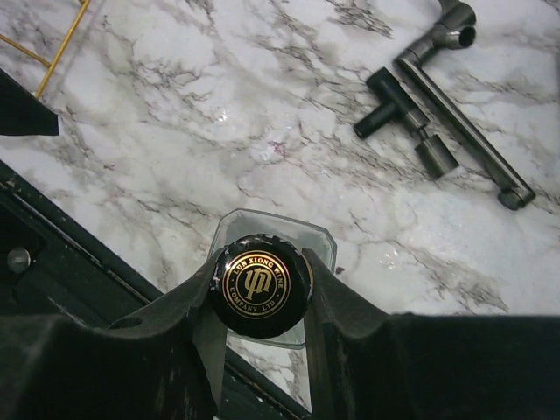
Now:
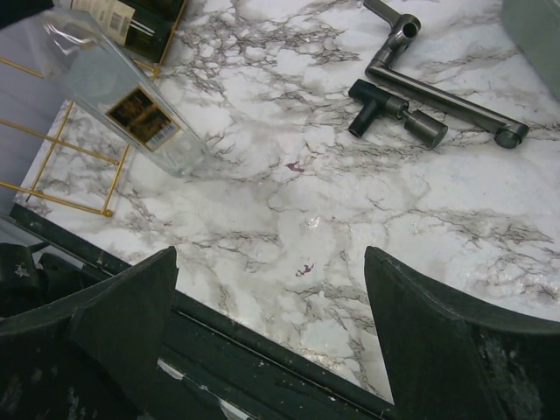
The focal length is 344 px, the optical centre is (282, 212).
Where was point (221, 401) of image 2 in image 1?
hidden
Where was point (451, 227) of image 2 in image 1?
[424, 270]
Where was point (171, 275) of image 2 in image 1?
on the gripper
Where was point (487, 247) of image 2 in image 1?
[449, 299]
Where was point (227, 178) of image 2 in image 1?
[194, 133]
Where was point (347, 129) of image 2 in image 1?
[352, 124]
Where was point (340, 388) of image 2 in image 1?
[269, 388]
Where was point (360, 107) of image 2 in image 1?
[373, 101]
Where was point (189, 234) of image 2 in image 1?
[135, 188]
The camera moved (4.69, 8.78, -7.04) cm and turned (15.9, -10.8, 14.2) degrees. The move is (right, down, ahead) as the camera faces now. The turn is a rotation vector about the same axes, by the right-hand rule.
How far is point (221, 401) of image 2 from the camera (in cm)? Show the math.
Same point in image 1: hidden, so can't triangulate
Estimated depth: about 40.1 cm
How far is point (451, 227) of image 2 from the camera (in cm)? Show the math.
Same point in image 1: (424, 270)
Lens distortion: small
Corrected for the turn = (424, 270) rotated by (-15.9, 10.8, -14.2) degrees = (549, 333)
Shift in y = 333 - 227 = 106 px
Pixels from centre = 333 - 212 = 121 px
Depth = (focal length * move down - pixels from centre * move ahead) / shift = (344 * 8.78 - 121 * (-7.04)) / 106 = (3020.32 - (-851.84)) / 106 = 3872.16 / 106 = 36.5 cm
